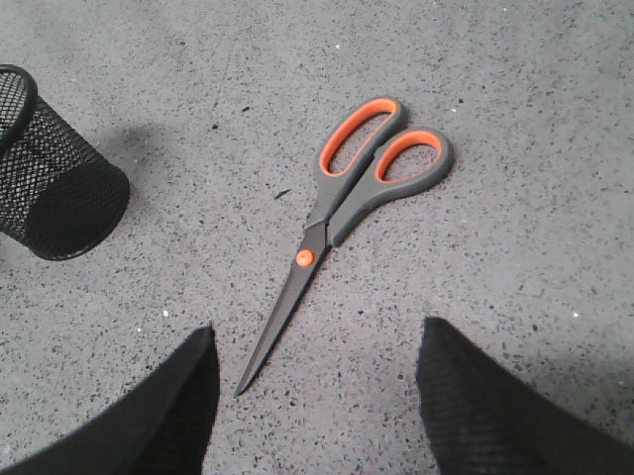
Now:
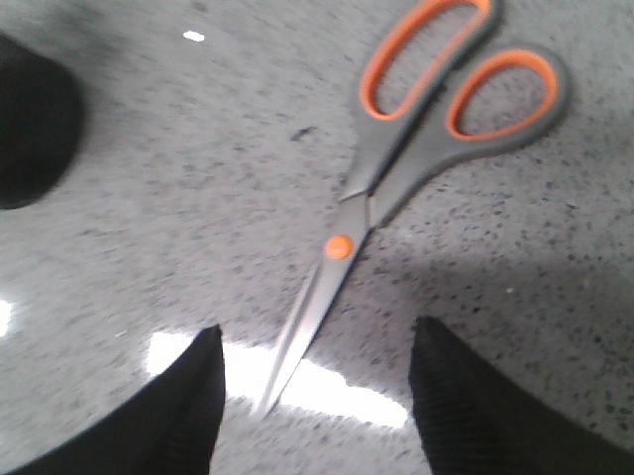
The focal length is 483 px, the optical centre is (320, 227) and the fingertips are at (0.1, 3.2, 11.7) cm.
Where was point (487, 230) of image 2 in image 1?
[409, 242]
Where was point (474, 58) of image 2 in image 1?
[391, 139]
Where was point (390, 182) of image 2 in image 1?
[341, 214]
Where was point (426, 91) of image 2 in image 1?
[362, 158]
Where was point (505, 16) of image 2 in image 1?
[410, 118]
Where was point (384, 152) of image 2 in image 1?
[335, 196]
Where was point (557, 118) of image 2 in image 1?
[448, 171]
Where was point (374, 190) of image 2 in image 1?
[330, 220]
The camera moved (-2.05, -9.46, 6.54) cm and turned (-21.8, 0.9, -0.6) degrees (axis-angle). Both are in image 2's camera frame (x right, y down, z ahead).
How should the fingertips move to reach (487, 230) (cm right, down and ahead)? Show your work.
In image 1: (409, 242)
Lens distortion: small
Without the rotation = (409, 242) rotated by (21.8, -0.9, 0.6) degrees = (407, 52)
Disparity in y = 52 − 230 = -178 px
Pixels from centre = 52 − 227 = -175 px
Depth = (focal length × move down − pixels from centre × move ahead) ÷ disparity = (483 × (-9.46) − (-175) × 6.54) ÷ (-178) = (-4569.18 − (-1144.5)) ÷ (-178) = -3424.68 ÷ (-178) = 19.2 cm
Right of the camera = (x − centre x) × depth ÷ focal length = (487 − 320) × 19.2 ÷ 483 = 6.6 cm
Down from the camera = (y − centre y) × depth ÷ focal length = (230 − 227) × 19.2 ÷ 483 = 0.1 cm
Offset = (right, down, depth) − fingertips = (6.6, 0.1, 19.2) − (0.1, 3.2, 11.7) = (6.5, -3.1, 7.5) cm
Between the fingers? no
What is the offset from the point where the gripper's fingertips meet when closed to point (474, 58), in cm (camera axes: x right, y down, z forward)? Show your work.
In image 1: (391, 139)
Lens distortion: small
Without the rotation = (391, 139) rotated by (21.8, -0.9, 0.6) degrees = (396, -75)
Disparity in y = -75 − 58 = -133 px
Pixels from centre = -75 − 227 = -302 px
Depth = (focal length × move down − pixels from centre × move ahead) ÷ disparity = (483 × (-9.46) − (-302) × 6.54) ÷ (-133) = (-4569.18 − (-1975.08)) ÷ (-133) = -2594.1 ÷ (-133) = 19.5 cm
Right of the camera ≈ 6.1 cm
Down from the camera ≈ -6.7 cm
Offset = (right, down, depth) − fingertips = (6.1, -6.7, 19.5) − (0.1, 3.2, 11.7) = (6.0, -9.9, 7.8) cm
Between the fingers? no
